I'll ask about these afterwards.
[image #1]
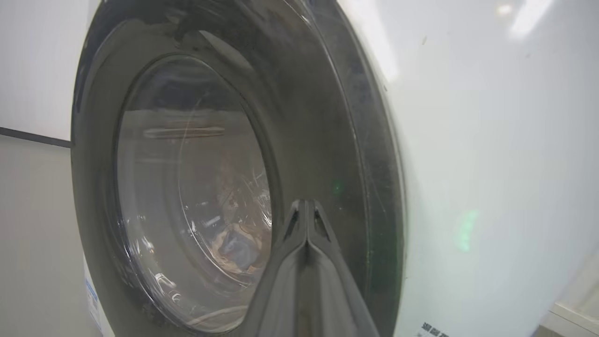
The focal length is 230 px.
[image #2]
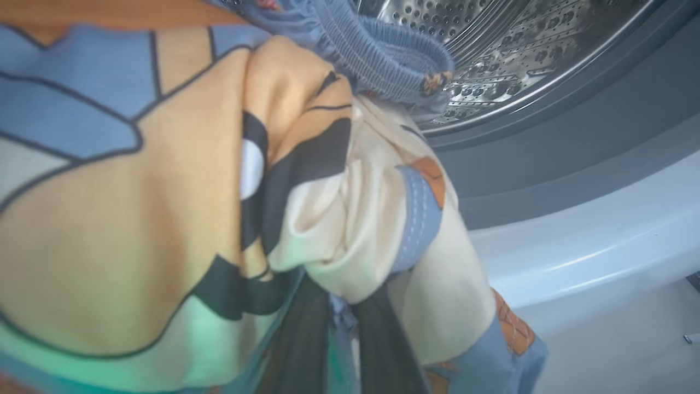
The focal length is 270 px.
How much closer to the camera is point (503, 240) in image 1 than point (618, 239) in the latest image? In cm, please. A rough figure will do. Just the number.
6
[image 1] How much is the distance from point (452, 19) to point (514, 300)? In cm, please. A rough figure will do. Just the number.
12
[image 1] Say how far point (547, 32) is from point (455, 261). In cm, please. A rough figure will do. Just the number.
10
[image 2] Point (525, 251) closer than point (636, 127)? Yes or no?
no
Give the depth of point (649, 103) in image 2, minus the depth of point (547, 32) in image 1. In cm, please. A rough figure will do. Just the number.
3
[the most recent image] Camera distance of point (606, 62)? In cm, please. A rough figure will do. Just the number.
12
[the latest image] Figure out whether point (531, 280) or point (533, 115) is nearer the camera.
point (533, 115)
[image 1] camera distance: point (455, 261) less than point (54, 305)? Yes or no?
yes
